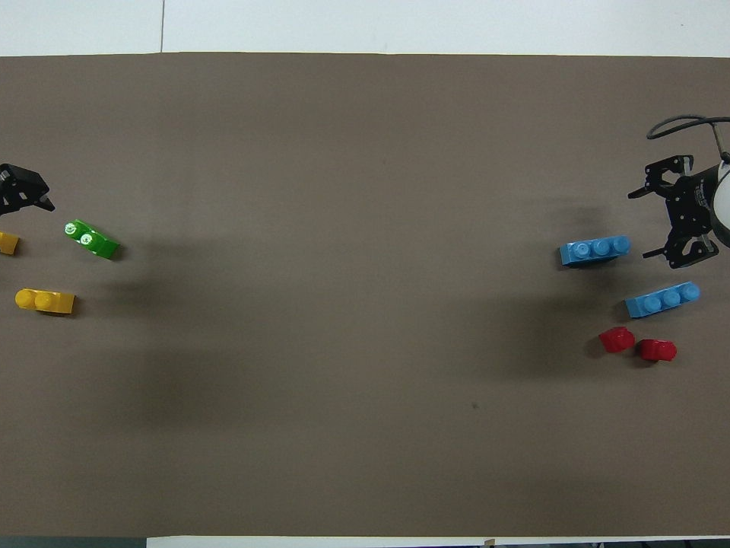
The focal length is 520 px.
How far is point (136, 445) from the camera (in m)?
0.816
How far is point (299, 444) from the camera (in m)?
0.831
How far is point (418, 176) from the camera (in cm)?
88.0
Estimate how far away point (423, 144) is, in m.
0.884
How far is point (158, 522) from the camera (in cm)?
80.7
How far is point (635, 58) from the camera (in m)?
0.895
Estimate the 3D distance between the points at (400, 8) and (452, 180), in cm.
32.2
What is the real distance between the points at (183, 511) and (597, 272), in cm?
76.4
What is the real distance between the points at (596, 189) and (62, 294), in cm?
88.7
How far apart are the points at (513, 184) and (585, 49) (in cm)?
27.2
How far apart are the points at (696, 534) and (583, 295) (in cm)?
40.6
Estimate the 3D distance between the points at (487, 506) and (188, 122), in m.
0.797
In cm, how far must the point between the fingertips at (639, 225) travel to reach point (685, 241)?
8.9
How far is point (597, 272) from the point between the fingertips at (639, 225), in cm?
10.5
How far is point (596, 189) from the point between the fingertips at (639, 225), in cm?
11.6
